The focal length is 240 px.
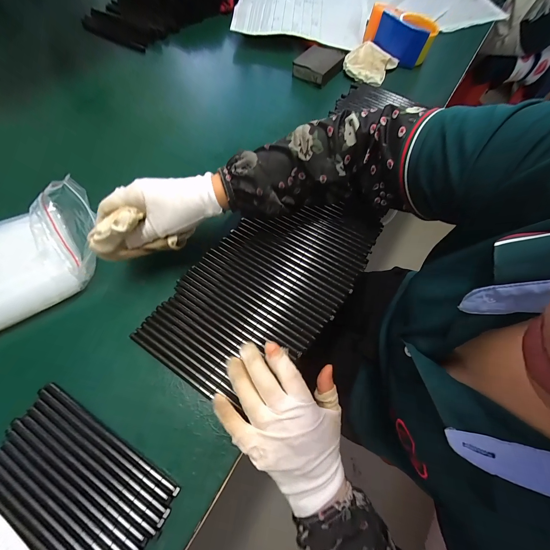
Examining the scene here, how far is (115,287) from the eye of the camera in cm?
32.1

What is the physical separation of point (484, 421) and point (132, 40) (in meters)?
0.834

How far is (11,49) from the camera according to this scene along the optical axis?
112.3 cm

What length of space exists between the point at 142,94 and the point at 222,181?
1.381 m

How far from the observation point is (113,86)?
1212 millimetres

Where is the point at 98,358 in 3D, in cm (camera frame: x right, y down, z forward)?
(-21.9, 10.4, 30.4)

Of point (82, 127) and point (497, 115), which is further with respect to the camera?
point (82, 127)

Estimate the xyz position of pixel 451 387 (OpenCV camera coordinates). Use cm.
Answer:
(14.3, 9.1, 19.8)

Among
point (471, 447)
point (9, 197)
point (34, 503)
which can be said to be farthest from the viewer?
point (9, 197)

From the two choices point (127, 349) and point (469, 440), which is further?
point (127, 349)

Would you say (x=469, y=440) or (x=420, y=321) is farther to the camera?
(x=420, y=321)

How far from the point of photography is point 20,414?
24.9 cm

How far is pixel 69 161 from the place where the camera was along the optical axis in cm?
162.7

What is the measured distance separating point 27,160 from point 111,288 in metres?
2.020

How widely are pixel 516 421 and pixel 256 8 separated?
0.841 m

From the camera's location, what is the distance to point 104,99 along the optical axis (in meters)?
1.280

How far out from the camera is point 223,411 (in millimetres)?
233

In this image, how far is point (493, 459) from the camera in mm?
154

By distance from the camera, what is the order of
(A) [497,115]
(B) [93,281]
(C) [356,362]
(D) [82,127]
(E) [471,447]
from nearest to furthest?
1. (E) [471,447]
2. (A) [497,115]
3. (B) [93,281]
4. (C) [356,362]
5. (D) [82,127]

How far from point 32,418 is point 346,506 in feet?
1.038

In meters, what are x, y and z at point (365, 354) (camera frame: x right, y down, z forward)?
(0.152, 0.134, 0.412)

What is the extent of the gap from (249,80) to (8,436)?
29.78 inches

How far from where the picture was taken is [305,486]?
0.734 feet
